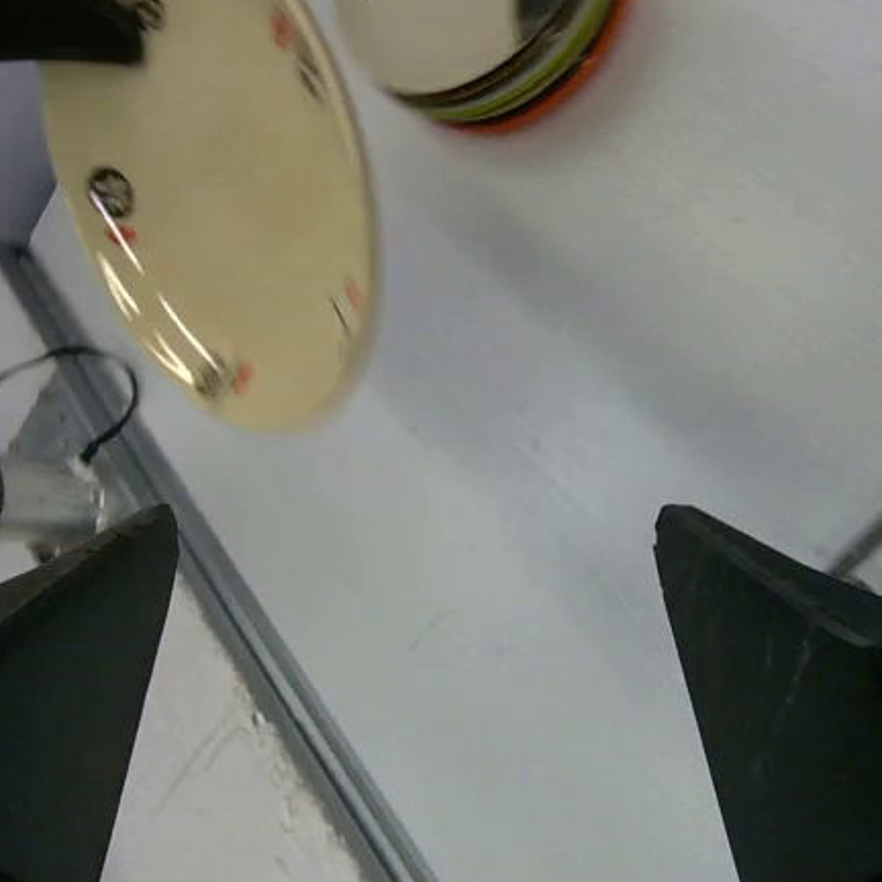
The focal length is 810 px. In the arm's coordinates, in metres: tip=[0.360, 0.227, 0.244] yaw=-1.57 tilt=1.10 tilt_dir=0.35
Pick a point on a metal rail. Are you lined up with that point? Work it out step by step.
Metal rail: at (231, 619)
Spot straight below the gripper: (734, 519)
Gap right in the picture: about -0.323 m
Gap up in the picture: about -0.062 m
Picture right, in the arm's axes = (cos(yaw), sin(yaw)) = (cos(-1.57), sin(-1.57)) = (0.001, -1.000)
Picture up, in the arm's axes = (-sin(yaw), cos(yaw)) = (1.000, 0.001)
Move = gap right * picture right + gap up * picture up = -0.323 * (0.001, -1.000) + (-0.062) * (1.000, 0.001) = (-0.062, 0.323) m
New position = tip + move = (0.360, 0.227) + (-0.062, 0.323) = (0.298, 0.550) m
Distance to move = sqrt((-0.062)^2 + 0.323^2) = 0.329 m
Lined up (within 0.02 m)? 0.329 >= 0.02, so no
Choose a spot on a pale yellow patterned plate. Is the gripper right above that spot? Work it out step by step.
Pale yellow patterned plate: at (211, 168)
Spot straight below the gripper: (734, 519)
Gap right in the picture: about -0.101 m
Gap up in the picture: about 0.111 m
Picture right, in the arm's axes = (cos(yaw), sin(yaw)) = (cos(-1.57), sin(-1.57)) = (0.001, -1.000)
Picture up, in the arm's axes = (-sin(yaw), cos(yaw)) = (1.000, 0.001)
Move = gap right * picture right + gap up * picture up = -0.101 * (0.001, -1.000) + 0.111 * (1.000, 0.001) = (0.111, 0.101) m
New position = tip + move = (0.360, 0.227) + (0.111, 0.101) = (0.471, 0.328) m
Distance to move = sqrt(0.111^2 + 0.101^2) = 0.150 m
Lined up (within 0.02 m)? 0.150 >= 0.02, so no
